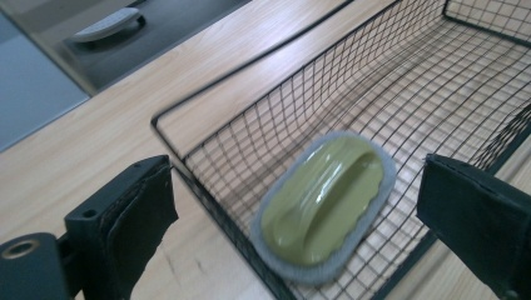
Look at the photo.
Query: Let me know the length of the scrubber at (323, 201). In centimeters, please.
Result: I'd put the scrubber at (323, 201) at 12.8 centimetres.
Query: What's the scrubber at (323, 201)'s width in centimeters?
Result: Somewhere near 7.8 centimetres.
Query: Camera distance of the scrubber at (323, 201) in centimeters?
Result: It's roughly 19.2 centimetres from the lens.
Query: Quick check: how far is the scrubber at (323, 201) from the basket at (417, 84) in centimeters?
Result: Straight line: 19.2 centimetres.
